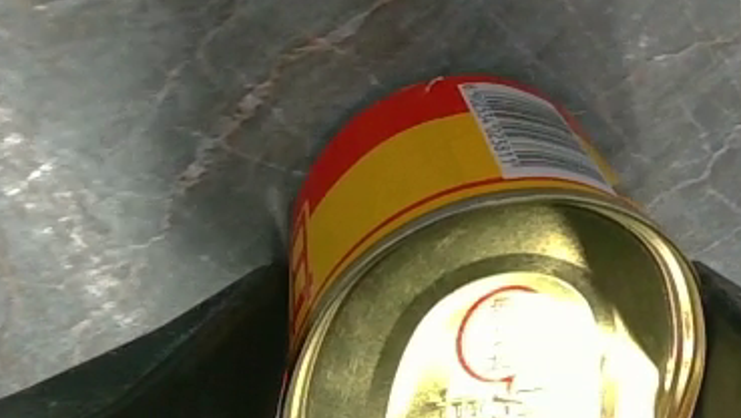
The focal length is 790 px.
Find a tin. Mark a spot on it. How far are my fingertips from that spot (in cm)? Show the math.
Where the fingertips would meet: at (476, 288), depth: about 14.9 cm
Tin: at (497, 326), depth: about 11.6 cm
Ahead = object depth - fingertip depth = 11.6 - 14.9 = -3.3 cm
Right of the fingertips: about 0.3 cm
Down from the fingertips: about 0.2 cm
Total distance = sqrt(ahead^2 + right^2 + down^2) = sqrt((-3.3)^2 + 0.3^2 + 0.2^2) = 3.3 cm
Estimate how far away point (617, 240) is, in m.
0.12
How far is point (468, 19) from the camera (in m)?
0.13
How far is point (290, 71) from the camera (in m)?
0.13
